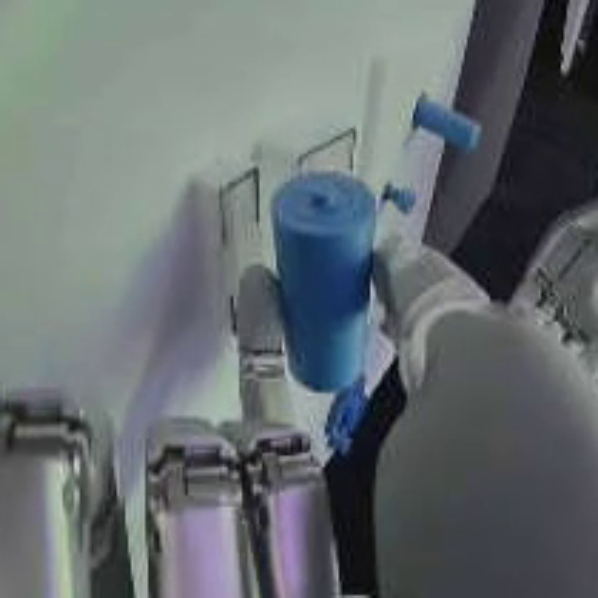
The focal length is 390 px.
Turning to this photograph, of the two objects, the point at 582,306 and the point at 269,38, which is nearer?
the point at 269,38

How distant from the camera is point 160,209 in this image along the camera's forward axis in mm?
124

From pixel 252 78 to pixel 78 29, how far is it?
0.066 m

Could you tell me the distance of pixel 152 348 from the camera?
14.3cm

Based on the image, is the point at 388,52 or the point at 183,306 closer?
the point at 183,306

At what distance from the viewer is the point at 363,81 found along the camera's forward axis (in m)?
0.191

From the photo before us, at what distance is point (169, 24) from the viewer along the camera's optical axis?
100 millimetres

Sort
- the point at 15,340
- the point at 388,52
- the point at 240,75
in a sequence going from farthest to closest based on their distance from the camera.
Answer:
the point at 388,52 > the point at 240,75 > the point at 15,340

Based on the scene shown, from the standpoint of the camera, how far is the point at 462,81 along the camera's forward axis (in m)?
0.314

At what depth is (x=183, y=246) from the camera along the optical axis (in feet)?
0.455

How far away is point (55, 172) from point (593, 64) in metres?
1.858

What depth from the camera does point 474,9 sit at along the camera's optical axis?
273 mm

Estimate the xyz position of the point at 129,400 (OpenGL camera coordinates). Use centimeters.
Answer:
(-6.7, -3.0, -14.0)

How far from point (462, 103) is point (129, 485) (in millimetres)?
370

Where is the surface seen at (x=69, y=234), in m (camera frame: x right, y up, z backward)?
(-0.065, 0.017, -0.100)

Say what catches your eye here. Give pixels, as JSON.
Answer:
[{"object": "blue cylinder", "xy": [320, 271]}]

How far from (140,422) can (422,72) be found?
23.7 centimetres

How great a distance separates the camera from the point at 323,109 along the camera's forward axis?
174mm
